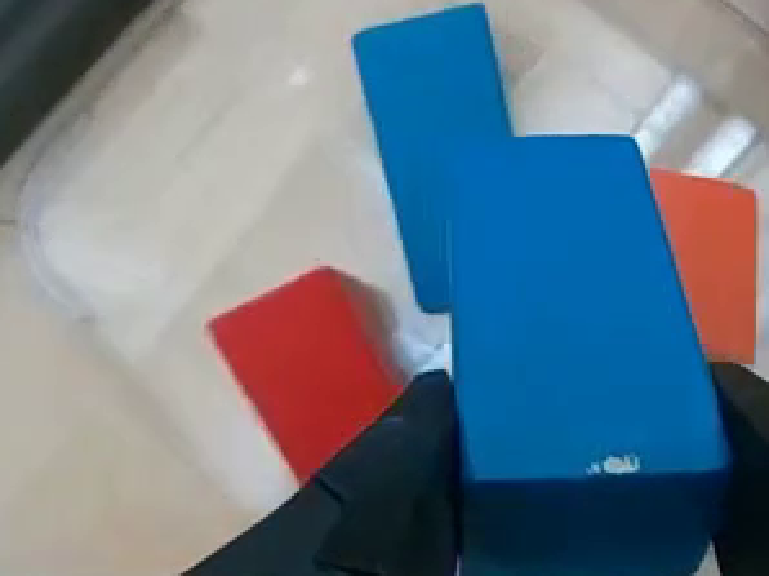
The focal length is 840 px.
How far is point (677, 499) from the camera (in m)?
0.088
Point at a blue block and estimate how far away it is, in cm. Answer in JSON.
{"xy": [597, 455], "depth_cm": 8.6}
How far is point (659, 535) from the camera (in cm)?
9.2
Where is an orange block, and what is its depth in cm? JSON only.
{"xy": [710, 207], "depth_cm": 16.3}
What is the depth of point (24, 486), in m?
0.210
